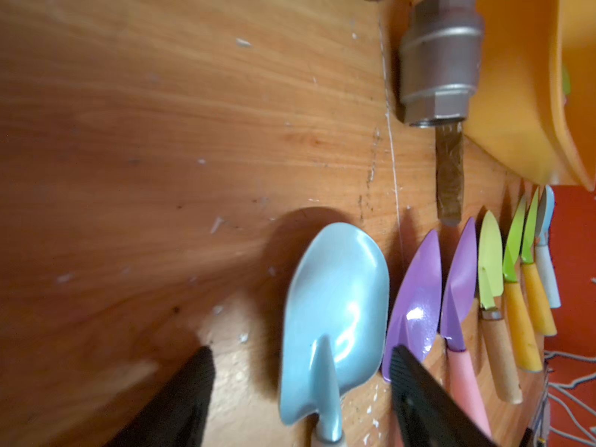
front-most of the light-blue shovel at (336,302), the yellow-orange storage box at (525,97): The light-blue shovel
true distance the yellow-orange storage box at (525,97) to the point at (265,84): 174 millimetres
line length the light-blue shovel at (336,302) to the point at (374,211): 59 millimetres
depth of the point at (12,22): 63 millimetres
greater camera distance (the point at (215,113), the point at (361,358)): The point at (361,358)
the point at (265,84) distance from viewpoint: 108 millimetres
